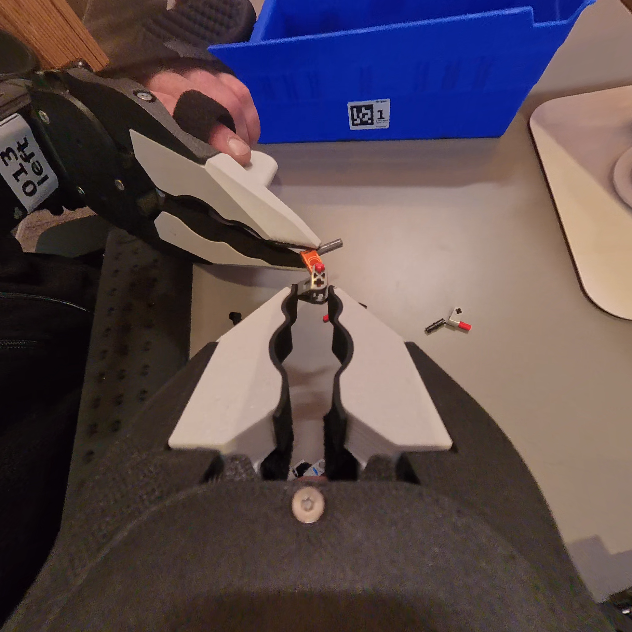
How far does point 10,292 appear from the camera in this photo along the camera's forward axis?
224 millimetres

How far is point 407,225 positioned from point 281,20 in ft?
1.127

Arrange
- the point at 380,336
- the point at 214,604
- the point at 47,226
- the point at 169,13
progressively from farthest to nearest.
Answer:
the point at 47,226, the point at 169,13, the point at 380,336, the point at 214,604

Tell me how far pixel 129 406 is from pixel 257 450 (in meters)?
0.223

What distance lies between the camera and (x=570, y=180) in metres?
0.244

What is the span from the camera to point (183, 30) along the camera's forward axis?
373mm

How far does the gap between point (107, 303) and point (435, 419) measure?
31.6 centimetres

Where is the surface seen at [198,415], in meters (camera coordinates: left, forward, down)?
(0.030, 0.069, 0.025)

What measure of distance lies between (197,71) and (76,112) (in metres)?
0.074

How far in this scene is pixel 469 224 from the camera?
253 millimetres

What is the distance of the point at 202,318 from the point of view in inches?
10.70

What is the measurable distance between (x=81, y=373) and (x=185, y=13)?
0.498 metres

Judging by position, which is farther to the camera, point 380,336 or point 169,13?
point 169,13

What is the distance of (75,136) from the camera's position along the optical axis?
13.8 centimetres

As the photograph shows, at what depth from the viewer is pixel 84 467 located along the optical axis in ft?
0.732

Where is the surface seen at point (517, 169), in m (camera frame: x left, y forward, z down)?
(-0.189, 0.261, -0.138)

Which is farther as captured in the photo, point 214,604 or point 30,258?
point 30,258

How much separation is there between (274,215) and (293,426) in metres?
0.165

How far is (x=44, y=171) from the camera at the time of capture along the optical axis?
15.2 centimetres

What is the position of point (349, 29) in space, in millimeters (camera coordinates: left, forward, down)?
(-44, 359, -375)

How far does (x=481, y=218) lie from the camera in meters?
0.252

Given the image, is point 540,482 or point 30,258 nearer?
point 540,482

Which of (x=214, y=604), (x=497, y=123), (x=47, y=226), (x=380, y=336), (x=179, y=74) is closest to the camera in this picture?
(x=214, y=604)
